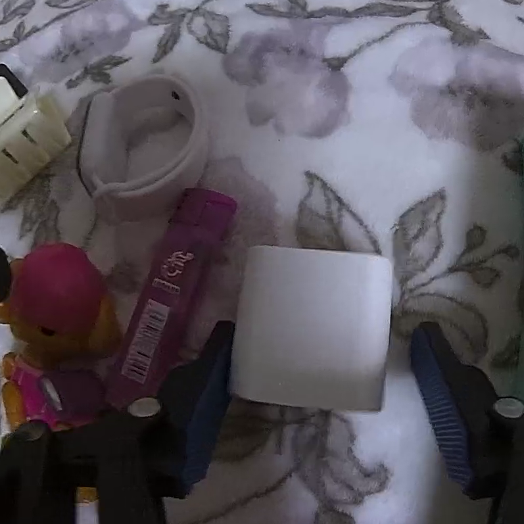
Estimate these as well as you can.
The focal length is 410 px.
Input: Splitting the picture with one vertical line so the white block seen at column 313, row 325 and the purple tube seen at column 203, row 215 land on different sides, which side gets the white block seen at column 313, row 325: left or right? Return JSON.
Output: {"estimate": "right"}
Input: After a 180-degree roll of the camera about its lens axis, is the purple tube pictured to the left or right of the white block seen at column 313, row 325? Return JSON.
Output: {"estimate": "right"}
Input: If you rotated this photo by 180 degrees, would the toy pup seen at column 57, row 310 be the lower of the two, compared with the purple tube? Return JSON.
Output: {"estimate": "no"}
